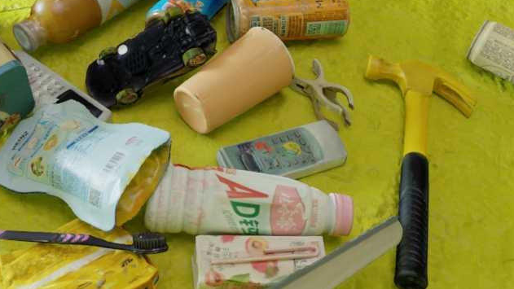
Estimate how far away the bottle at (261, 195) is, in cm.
71.8
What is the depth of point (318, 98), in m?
0.84
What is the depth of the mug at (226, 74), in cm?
82.5
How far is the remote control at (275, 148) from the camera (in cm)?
79.3
